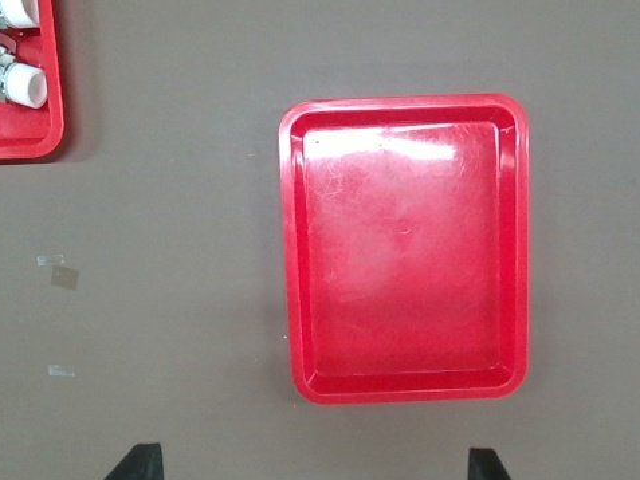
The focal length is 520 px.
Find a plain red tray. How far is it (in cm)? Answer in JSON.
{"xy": [407, 188], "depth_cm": 58.2}
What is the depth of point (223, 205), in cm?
58.6
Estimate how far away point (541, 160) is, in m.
0.579
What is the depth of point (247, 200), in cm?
58.5
